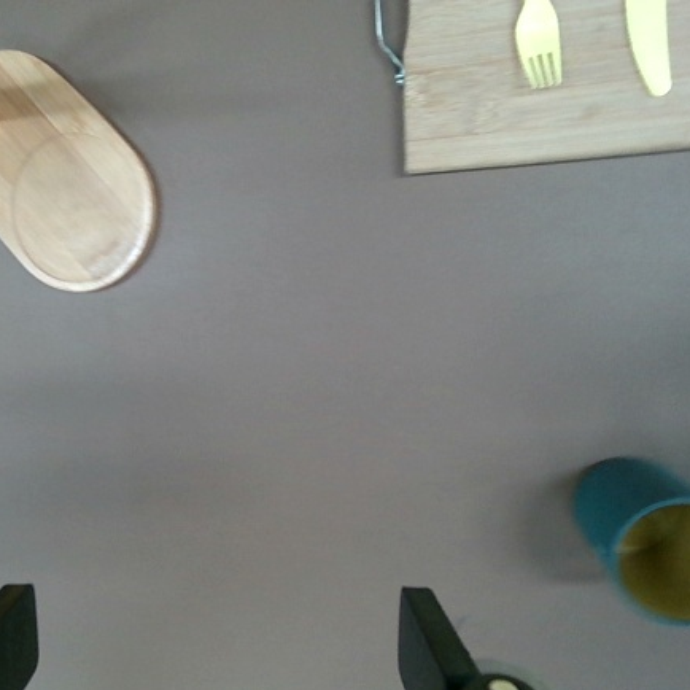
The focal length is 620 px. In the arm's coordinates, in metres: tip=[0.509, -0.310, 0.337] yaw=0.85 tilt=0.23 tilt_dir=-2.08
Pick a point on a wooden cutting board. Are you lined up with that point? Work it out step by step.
Wooden cutting board: at (471, 112)
Where the gripper would land: (339, 408)
Gap right in the picture ≈ 0.094 m
Gap up in the picture ≈ 0.213 m
Picture right, in the arm's axes = (cos(yaw), sin(yaw)) = (cos(0.85), sin(0.85)) = (0.660, 0.751)
Picture up, in the arm's axes = (-sin(yaw), cos(yaw)) = (-0.751, 0.660)
Move = gap right × picture right + gap up × picture up = 0.094 × (0.660, 0.751) + 0.213 × (-0.751, 0.660) = (-0.098, 0.211) m
Target = tip + move = (0.509, -0.310) + (-0.098, 0.211) = (0.411, -0.099) m
Distance to move = √((-0.098)² + 0.211²) = 0.233 m
Lined up (within 0.02 m)? 0.233 ≥ 0.02, so no
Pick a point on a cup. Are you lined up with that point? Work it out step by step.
Cup: at (681, 549)
Where the gripper would land: (339, 408)
Gap right in the picture ≈ 0.242 m
Gap up in the picture ≈ -0.091 m
Picture right, in the arm's axes = (cos(yaw), sin(yaw)) = (cos(0.85), sin(0.85)) = (0.660, 0.751)
Picture up, in the arm's axes = (-sin(yaw), cos(yaw)) = (-0.751, 0.660)
Move = gap right × picture right + gap up × picture up = 0.242 × (0.660, 0.751) + (-0.091) × (-0.751, 0.660) = (0.228, 0.122) m
Target = tip + move = (0.509, -0.310) + (0.228, 0.122) = (0.737, -0.188) m
Distance to move = √(0.228² + 0.122²) = 0.259 m
Lined up (within 0.02 m)? 0.259 ≥ 0.02, so no
